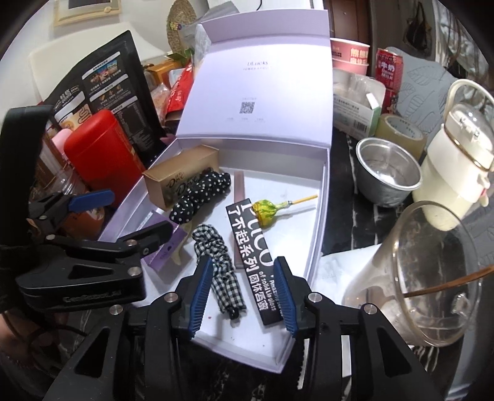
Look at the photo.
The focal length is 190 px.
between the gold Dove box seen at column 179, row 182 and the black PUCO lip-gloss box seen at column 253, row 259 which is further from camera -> The gold Dove box.
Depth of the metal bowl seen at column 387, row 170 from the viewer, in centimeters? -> 20.4 cm.
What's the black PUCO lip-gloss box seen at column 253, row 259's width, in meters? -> 0.023 m.
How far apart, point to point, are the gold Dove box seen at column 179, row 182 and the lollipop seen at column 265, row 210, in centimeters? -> 10.0 cm.
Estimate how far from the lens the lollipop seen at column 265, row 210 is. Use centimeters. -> 18.9 cm.
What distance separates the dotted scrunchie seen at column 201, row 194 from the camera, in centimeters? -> 20.5 cm.
